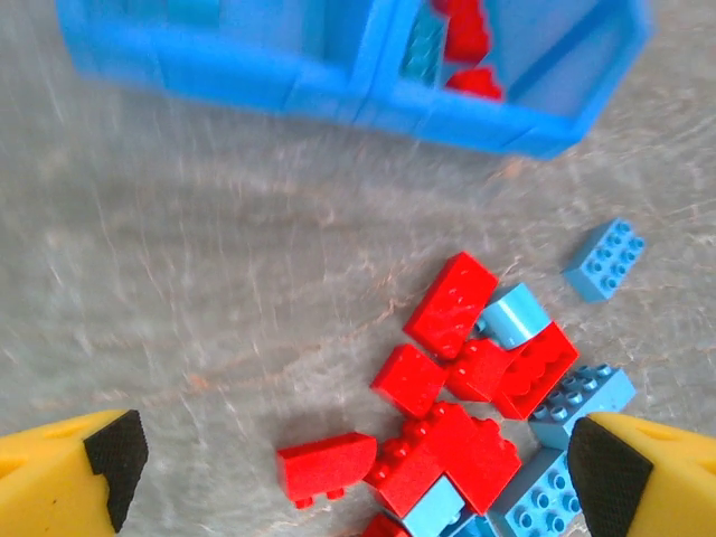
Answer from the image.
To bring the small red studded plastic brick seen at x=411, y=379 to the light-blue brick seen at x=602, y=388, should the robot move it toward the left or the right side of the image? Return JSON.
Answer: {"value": "right"}
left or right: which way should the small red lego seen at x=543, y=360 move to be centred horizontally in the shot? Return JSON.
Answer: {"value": "left"}
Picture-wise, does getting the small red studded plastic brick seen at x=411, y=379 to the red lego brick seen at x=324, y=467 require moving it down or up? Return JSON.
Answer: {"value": "down"}
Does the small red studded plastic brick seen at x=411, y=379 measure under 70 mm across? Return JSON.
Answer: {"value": true}
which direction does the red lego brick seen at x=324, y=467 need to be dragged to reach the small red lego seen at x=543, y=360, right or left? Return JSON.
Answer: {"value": "right"}
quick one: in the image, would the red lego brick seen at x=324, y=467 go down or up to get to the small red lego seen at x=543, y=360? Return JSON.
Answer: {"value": "up"}
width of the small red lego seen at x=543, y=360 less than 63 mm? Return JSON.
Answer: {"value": true}
